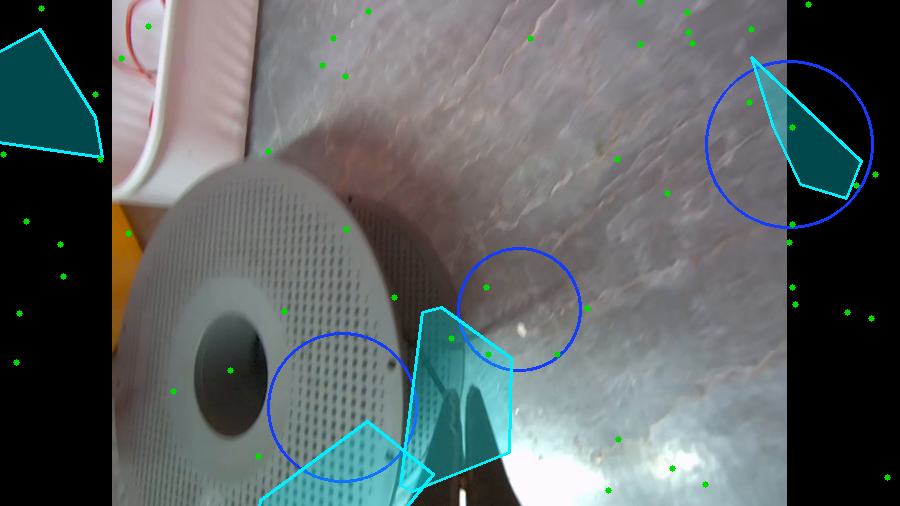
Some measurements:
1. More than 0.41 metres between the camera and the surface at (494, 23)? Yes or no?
no
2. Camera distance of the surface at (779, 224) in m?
0.116 metres
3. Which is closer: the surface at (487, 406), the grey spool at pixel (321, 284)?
the grey spool at pixel (321, 284)
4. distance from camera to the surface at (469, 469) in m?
0.065 metres
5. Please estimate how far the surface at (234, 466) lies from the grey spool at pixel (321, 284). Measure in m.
0.089 metres
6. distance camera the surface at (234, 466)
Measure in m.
0.133 metres
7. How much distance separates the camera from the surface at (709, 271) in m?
0.124 metres
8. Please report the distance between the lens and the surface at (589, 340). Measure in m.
0.141 metres
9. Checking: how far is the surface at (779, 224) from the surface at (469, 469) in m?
0.156 metres
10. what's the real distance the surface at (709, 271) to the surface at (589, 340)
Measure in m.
0.060 metres
